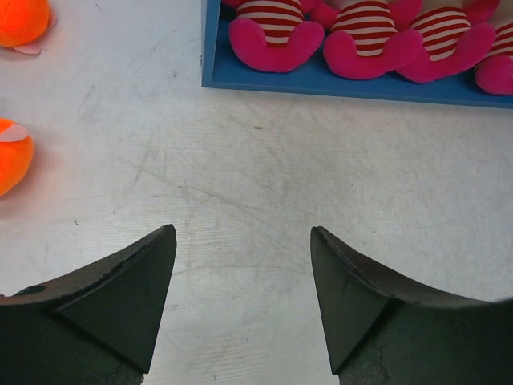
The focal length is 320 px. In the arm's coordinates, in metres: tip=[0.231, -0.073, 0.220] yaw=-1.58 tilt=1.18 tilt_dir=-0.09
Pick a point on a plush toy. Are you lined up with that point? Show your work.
Plush toy: at (273, 39)
Going straight down, the gripper lands at: (213, 264)
Error right in the picture ~ 0.049 m
Error up in the picture ~ 0.245 m
Picture right, in the arm's axes = (cos(yaw), sin(yaw)) = (cos(-1.58), sin(-1.58)) = (-0.009, -1.000)
Picture up, in the arm's axes = (-sin(yaw), cos(yaw)) = (1.000, -0.009)
Move = error right * picture right + error up * picture up = 0.049 * (-0.009, -1.000) + 0.245 * (1.000, -0.009) = (0.245, -0.051) m
Target = tip + move = (0.231, -0.073) + (0.245, -0.051) = (0.476, -0.124) m
Distance to move = sqrt(0.245**2 + (-0.051)**2) = 0.250 m
Lined up (within 0.02 m)? 0.250 >= 0.02, so no
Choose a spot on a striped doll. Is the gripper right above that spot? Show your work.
Striped doll: at (365, 47)
Going straight down, the gripper lands at: (213, 264)
Error right in the picture ~ 0.164 m
Error up in the picture ~ 0.256 m
Picture right, in the arm's axes = (cos(yaw), sin(yaw)) = (cos(-1.58), sin(-1.58)) = (-0.009, -1.000)
Picture up, in the arm's axes = (-sin(yaw), cos(yaw)) = (1.000, -0.009)
Move = error right * picture right + error up * picture up = 0.164 * (-0.009, -1.000) + 0.256 * (1.000, -0.009) = (0.255, -0.166) m
Target = tip + move = (0.231, -0.073) + (0.255, -0.166) = (0.486, -0.239) m
Distance to move = sqrt(0.255**2 + (-0.166)**2) = 0.304 m
Lined up (within 0.02 m)? 0.304 >= 0.02, so no
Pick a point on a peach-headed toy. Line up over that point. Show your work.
Peach-headed toy: at (17, 144)
Going straight down, the gripper lands at: (213, 264)
Error right in the picture ~ -0.197 m
Error up in the picture ~ 0.103 m
Picture right, in the arm's axes = (cos(yaw), sin(yaw)) = (cos(-1.58), sin(-1.58)) = (-0.009, -1.000)
Picture up, in the arm's axes = (-sin(yaw), cos(yaw)) = (1.000, -0.009)
Move = error right * picture right + error up * picture up = -0.197 * (-0.009, -1.000) + 0.103 * (1.000, -0.009) = (0.105, 0.196) m
Target = tip + move = (0.231, -0.073) + (0.105, 0.196) = (0.336, 0.123) m
Distance to move = sqrt(0.105**2 + 0.196**2) = 0.222 m
Lined up before moving (within 0.02 m)? 0.222 >= 0.02, so no
